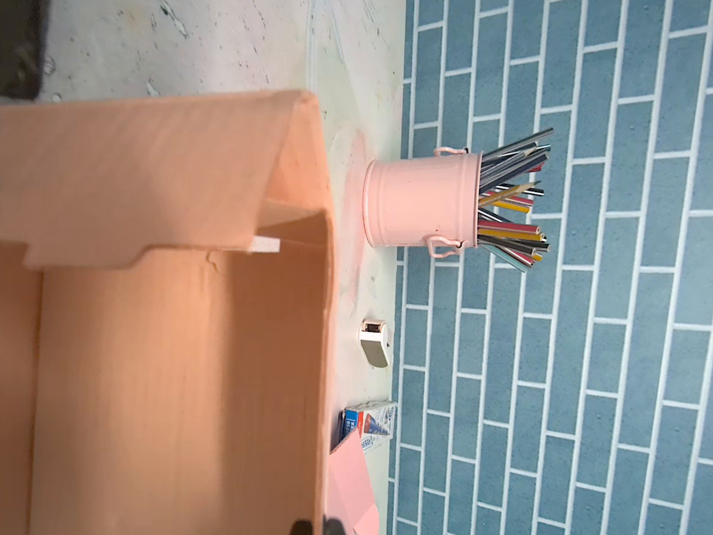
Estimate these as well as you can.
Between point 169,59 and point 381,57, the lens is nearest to point 169,59.
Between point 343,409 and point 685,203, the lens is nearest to point 343,409.
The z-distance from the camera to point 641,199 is 55.0 cm.
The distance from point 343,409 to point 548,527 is 40.5 cm.
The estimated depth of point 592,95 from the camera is 56.7 cm.
